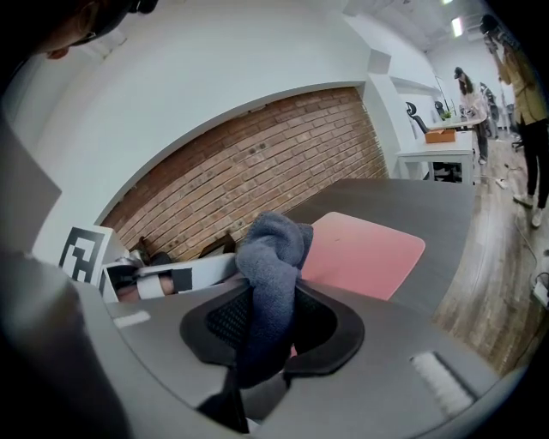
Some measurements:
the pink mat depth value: 28.7 centimetres
